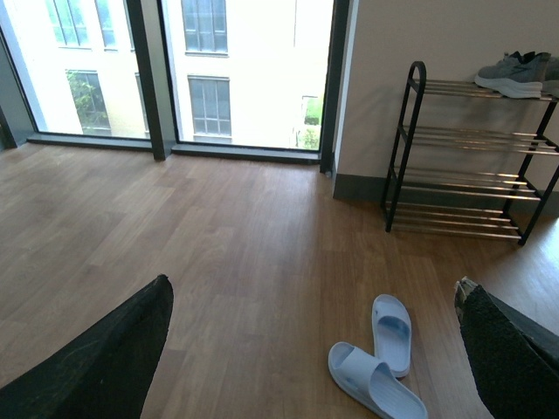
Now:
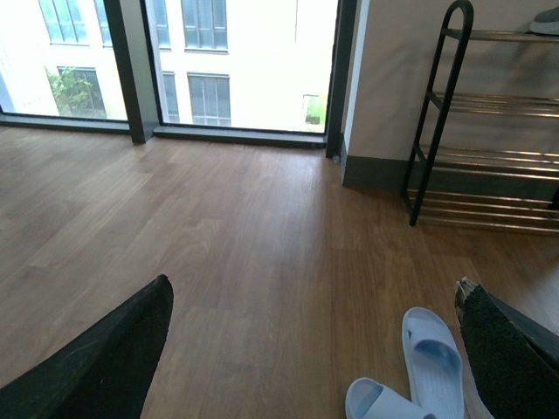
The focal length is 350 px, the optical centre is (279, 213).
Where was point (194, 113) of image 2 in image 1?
[194, 115]
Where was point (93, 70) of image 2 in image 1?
[95, 73]
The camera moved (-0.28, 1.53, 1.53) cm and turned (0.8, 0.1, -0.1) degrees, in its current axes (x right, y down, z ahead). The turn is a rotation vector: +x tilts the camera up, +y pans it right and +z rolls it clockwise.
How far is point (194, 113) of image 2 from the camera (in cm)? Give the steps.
In image 1: (194, 115)
Lens distortion: small
Corrected for the turn = (194, 115) rotated by (-0.8, -0.1, 0.1) degrees = (194, 120)
Parallax in y = 120 - 113 = 7 px, too small to triangulate
Depth by eye ≈ 179.2 cm
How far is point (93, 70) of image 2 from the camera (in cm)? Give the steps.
In image 1: (95, 73)
Lens distortion: small
Corrected for the turn = (95, 73) rotated by (-0.8, -0.1, 0.1) degrees = (95, 78)
Parallax in y = 78 - 70 = 8 px, too small to triangulate
Depth by eye ≈ 172.5 cm
